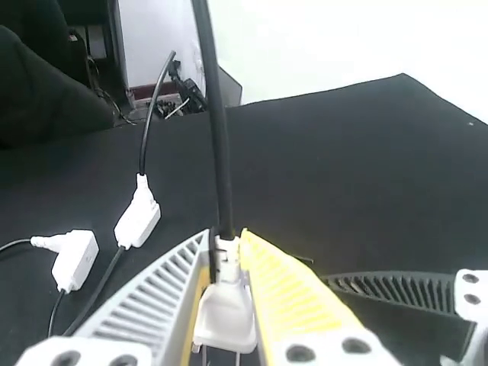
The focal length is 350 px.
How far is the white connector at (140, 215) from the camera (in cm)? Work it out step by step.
True span ≈ 6.1 cm
Edge pixels: (126, 249), (150, 191)
Apparent span = √((150 - 126)² + (249 - 191)²) = 63 px
Distance = focal length × true span / apparent span = 350 × 6.1 / 63 = 33.9 cm
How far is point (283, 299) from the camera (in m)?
0.090
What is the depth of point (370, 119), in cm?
58.3
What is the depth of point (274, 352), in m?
0.073
